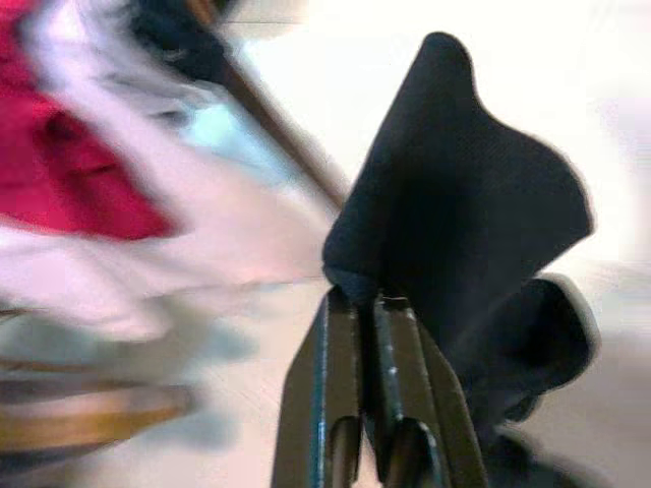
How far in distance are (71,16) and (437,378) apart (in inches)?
13.36

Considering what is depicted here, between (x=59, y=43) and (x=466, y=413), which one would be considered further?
(x=59, y=43)

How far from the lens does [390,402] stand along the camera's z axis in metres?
0.063

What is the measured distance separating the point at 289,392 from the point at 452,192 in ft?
0.234

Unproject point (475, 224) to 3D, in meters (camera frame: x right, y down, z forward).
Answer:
(0.042, -0.006, 0.119)

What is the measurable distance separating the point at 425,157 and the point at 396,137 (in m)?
0.011

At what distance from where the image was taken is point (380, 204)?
91 mm

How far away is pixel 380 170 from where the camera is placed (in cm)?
9.3

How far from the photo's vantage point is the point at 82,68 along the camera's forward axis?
286 millimetres

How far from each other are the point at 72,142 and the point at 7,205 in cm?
6.4

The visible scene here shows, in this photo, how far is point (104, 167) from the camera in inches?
12.87

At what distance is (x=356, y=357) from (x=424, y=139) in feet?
0.193

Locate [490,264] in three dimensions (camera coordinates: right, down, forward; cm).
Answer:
(4.9, 0.6, 12.6)

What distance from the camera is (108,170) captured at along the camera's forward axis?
0.330m

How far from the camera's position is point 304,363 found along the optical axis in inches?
2.75

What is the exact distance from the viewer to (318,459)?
0.210ft

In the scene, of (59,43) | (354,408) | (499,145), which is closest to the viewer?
(354,408)

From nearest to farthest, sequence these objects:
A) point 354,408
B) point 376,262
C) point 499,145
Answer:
point 354,408 → point 376,262 → point 499,145

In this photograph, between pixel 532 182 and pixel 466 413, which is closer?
pixel 466 413

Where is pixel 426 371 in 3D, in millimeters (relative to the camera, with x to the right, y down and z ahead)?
(16, 21, 68)

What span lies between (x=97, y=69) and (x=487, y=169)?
0.953 ft

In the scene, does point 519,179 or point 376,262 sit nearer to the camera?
point 376,262

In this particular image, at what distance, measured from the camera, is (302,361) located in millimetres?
71
